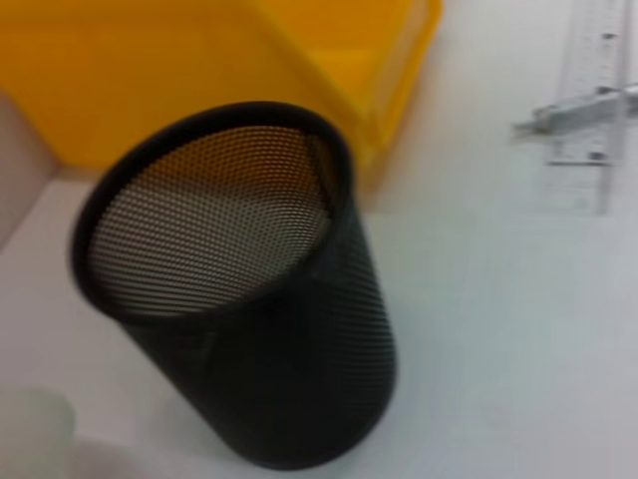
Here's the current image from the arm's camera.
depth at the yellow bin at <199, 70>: 25.5cm
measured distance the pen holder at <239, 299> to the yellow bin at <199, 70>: 14.2cm
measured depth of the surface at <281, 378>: 17.5cm
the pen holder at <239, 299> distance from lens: 14.5cm
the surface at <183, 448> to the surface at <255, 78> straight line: 14.9cm
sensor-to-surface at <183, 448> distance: 23.8cm
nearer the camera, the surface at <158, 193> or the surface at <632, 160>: the surface at <158, 193>
